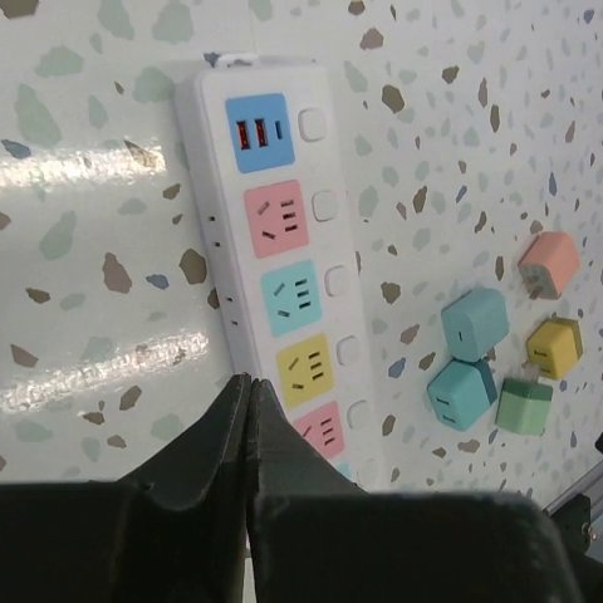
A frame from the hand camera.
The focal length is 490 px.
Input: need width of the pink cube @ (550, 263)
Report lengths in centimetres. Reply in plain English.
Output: I'd say 4.3 cm.
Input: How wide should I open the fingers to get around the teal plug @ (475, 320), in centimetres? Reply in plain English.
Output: About 5.3 cm.
